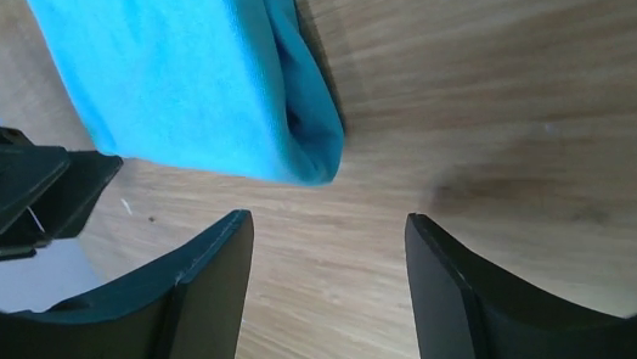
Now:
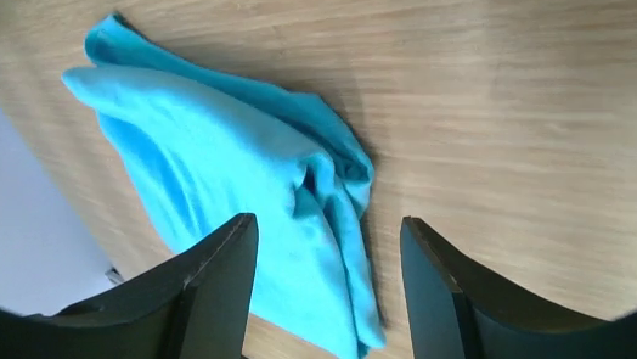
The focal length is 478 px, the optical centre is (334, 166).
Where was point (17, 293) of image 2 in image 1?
hidden
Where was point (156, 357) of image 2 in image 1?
on the gripper
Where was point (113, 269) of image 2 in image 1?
hidden
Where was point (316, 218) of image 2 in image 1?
moved
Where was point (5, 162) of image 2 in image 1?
hidden
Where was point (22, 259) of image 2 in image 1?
[9, 282]
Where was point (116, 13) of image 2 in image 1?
out of view
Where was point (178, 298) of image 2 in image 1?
on the gripper
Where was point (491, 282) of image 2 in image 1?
on the gripper
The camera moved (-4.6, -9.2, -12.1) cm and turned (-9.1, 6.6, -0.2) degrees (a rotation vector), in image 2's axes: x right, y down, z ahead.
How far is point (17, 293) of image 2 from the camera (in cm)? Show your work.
In image 1: hidden, so can't triangulate
Estimated depth ≈ 77.9 cm
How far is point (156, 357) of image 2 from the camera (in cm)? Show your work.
In image 1: it moves with the camera, so can't triangulate
Estimated depth ≈ 6.7 cm
